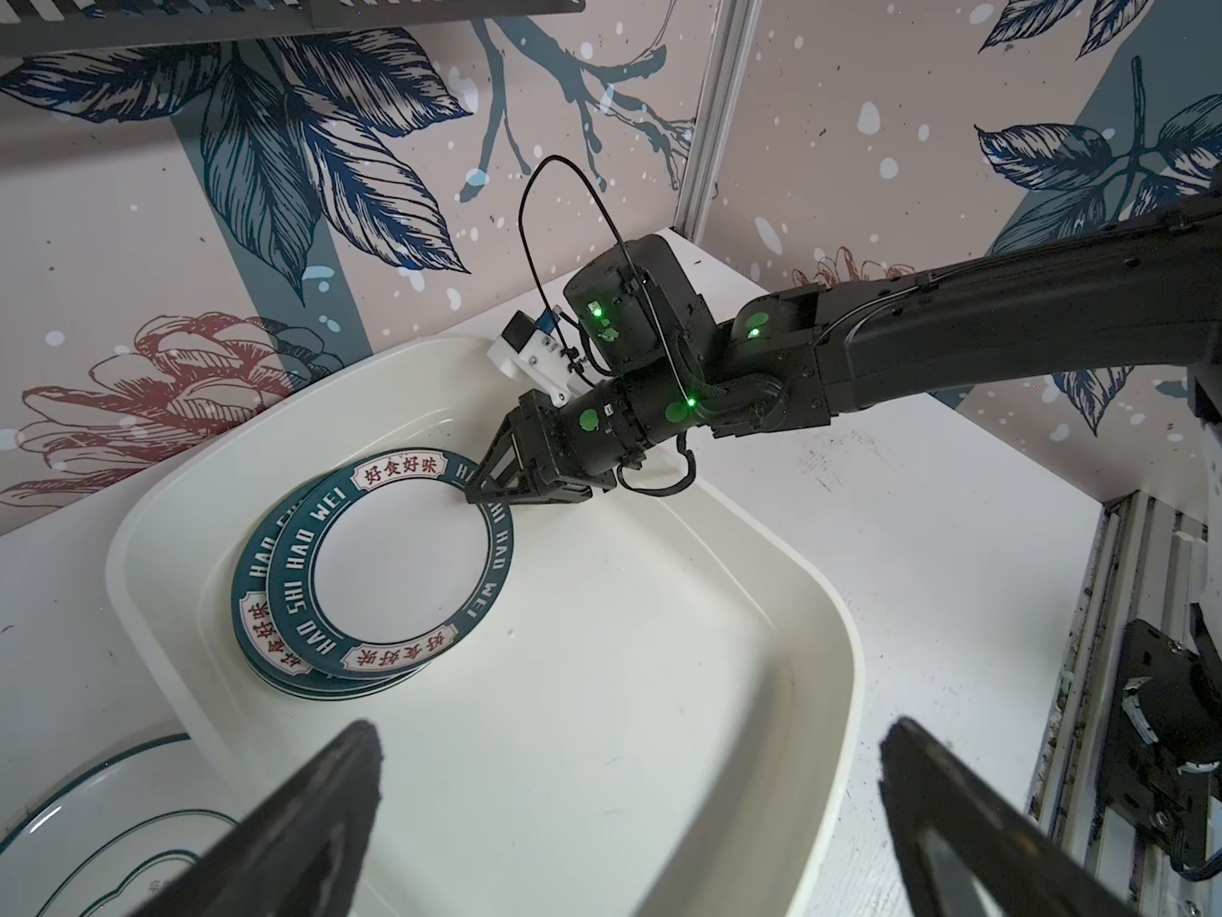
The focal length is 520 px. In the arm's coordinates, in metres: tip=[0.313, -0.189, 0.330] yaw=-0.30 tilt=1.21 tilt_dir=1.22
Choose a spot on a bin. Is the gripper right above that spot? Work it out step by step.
Bin: pixel (691, 716)
Going straight down, the gripper lands at: (559, 895)
Offset right in the picture ≈ 0.093 m
Offset up in the picture ≈ 0.101 m
Picture right, in the arm's axes = (cos(yaw), sin(yaw)) = (cos(-0.30), sin(-0.30)) = (0.955, -0.296)
Picture up, in the arm's axes = (-sin(yaw), cos(yaw)) = (0.296, 0.955)
Move = offset right × picture right + offset up × picture up = 0.093 × (0.955, -0.296) + 0.101 × (0.296, 0.955) = (0.119, 0.069) m
Goal = tip + move = (0.313, -0.189) + (0.119, 0.069) = (0.432, -0.120) m
Distance to move = √(0.119² + 0.069²) = 0.138 m
Lined up (within 0.02 m)? 0.138 ≥ 0.02, so no
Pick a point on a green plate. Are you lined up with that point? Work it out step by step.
Green plate: pixel (408, 555)
Going straight down, the gripper lands at: (559, 895)
Offset right in the picture ≈ -0.143 m
Offset up in the picture ≈ 0.205 m
Picture right, in the arm's axes = (cos(yaw), sin(yaw)) = (cos(-0.30), sin(-0.30)) = (0.955, -0.296)
Picture up, in the arm's axes = (-sin(yaw), cos(yaw)) = (0.296, 0.955)
Move = offset right × picture right + offset up × picture up = -0.143 × (0.955, -0.296) + 0.205 × (0.296, 0.955) = (-0.076, 0.238) m
Goal = tip + move = (0.313, -0.189) + (-0.076, 0.238) = (0.237, 0.049) m
Distance to move = √((-0.076)² + 0.238²) = 0.250 m
Lined up (within 0.02 m)? 0.250 ≥ 0.02, so no
